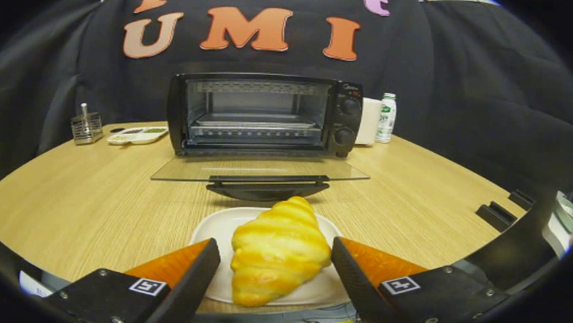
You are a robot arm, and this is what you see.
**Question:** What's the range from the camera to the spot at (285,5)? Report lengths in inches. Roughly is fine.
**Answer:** About 28 inches.

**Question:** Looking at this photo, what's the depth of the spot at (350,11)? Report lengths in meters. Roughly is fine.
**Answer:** It's roughly 0.74 meters from the lens.

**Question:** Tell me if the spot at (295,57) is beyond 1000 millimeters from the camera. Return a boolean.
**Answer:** false

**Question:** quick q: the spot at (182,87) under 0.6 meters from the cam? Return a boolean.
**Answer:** true

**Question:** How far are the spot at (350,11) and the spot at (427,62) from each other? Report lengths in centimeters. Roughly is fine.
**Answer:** Around 48 centimeters.

